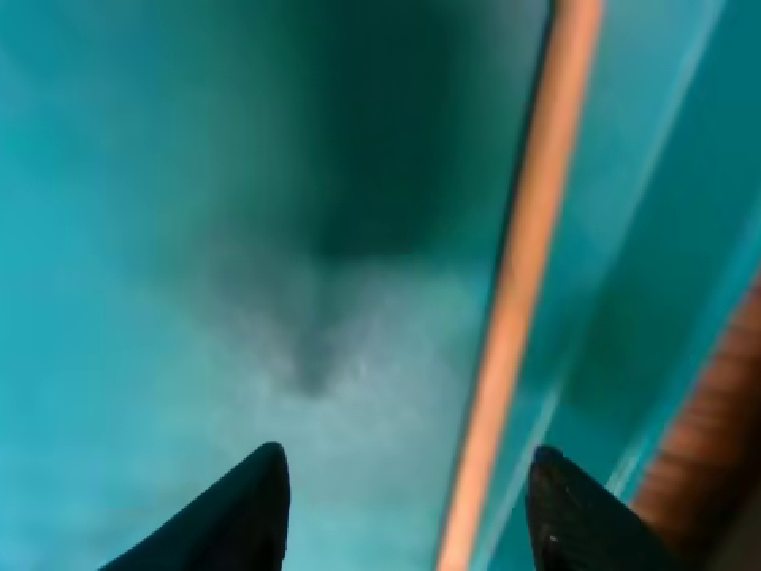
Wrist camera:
Shift needed to aim at the thin wooden chopstick at 525,302, excluding any forward motion, in m? Answer: Right 0.023 meters and up 0.028 meters
